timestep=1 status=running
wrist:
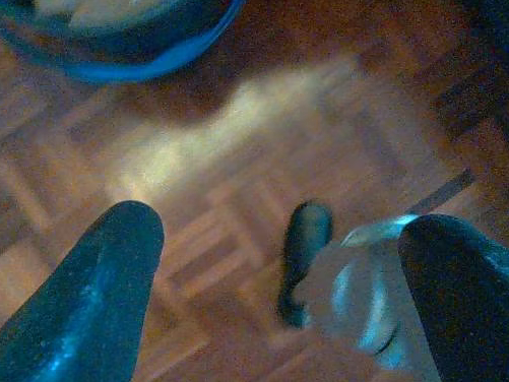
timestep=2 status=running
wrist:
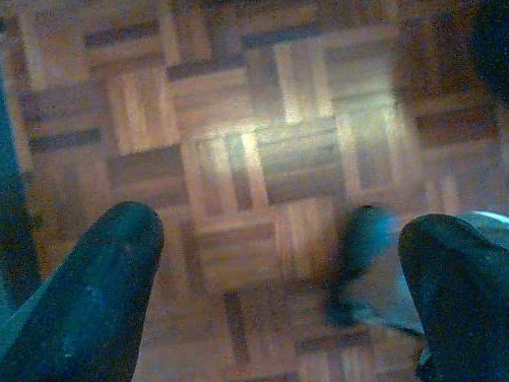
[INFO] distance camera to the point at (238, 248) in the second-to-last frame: 0.65 meters
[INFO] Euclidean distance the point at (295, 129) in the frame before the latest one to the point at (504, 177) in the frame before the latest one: 0.33 meters
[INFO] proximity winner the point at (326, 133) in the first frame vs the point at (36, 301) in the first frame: the point at (36, 301) in the first frame
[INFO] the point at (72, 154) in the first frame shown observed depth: 0.65 meters
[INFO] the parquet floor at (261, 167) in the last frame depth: 0.64 meters
